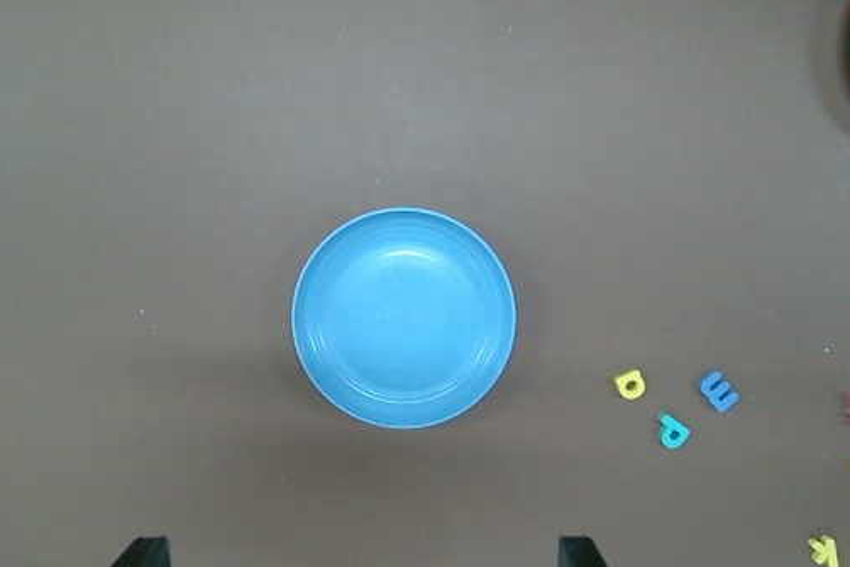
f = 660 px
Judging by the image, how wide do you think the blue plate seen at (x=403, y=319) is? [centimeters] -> 19.8 centimeters
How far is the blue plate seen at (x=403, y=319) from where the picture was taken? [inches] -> 23.7 inches
